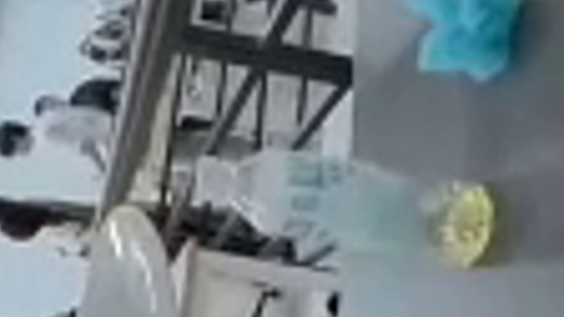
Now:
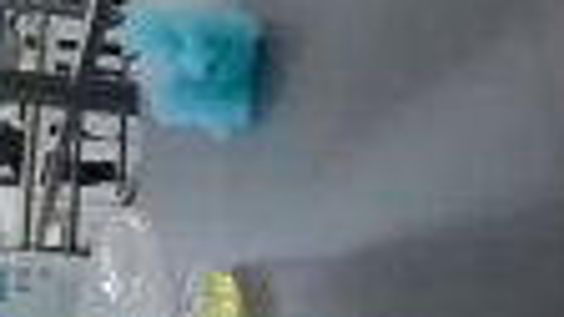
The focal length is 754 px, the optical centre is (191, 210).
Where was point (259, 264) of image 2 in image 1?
[528, 177]
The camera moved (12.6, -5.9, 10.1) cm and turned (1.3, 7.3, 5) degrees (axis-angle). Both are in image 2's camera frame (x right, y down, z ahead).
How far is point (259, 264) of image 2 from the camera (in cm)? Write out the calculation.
In image 1: (528, 177)
Lens distortion: too large to triangulate
Estimated depth ≈ 41.7 cm
